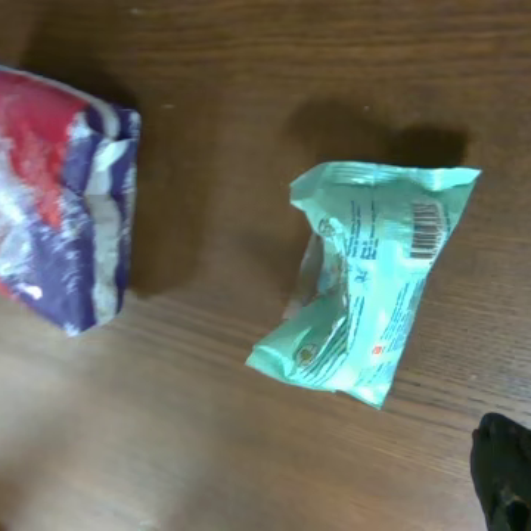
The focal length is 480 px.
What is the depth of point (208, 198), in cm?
27.5
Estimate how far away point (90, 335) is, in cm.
35.6
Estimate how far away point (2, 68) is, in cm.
27.7
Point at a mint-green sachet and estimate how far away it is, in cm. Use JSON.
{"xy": [384, 211], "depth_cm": 17.8}
